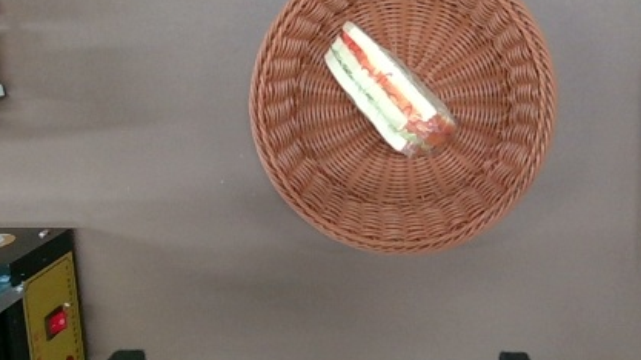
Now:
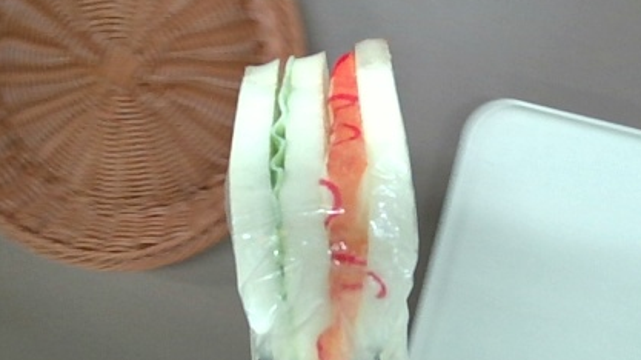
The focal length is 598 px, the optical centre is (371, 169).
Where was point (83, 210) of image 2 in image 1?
[396, 214]
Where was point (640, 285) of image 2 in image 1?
out of view
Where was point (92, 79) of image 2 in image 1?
hidden
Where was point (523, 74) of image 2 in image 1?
out of view
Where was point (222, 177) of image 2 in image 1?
[494, 160]
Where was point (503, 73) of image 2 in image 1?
out of view
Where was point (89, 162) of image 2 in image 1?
[390, 178]
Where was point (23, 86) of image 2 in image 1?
[328, 138]
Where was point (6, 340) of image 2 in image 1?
[349, 329]
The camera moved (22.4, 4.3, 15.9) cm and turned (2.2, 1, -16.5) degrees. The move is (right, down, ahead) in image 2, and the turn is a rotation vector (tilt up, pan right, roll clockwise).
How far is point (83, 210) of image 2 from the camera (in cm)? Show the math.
Match in image 1: (396, 214)
Lens distortion: small
Without the rotation = (396, 214) rotated by (-2.2, -1, 16.5) degrees = (369, 241)
Parallax in x = 369 - 83 = 286 px
Pixels from centre = 369 - 371 = -2 px
Depth = (focal length × move right - pixels from centre × move ahead) / parallax = (598 × 22.4 - (-2) × 15.9) / 286 = (13395.2 - (-31.8)) / 286 = 13427 / 286 = 46.9 cm
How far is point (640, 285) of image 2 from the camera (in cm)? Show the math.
Match in image 1: out of view, so can't triangulate
Depth ≈ 47.2 cm
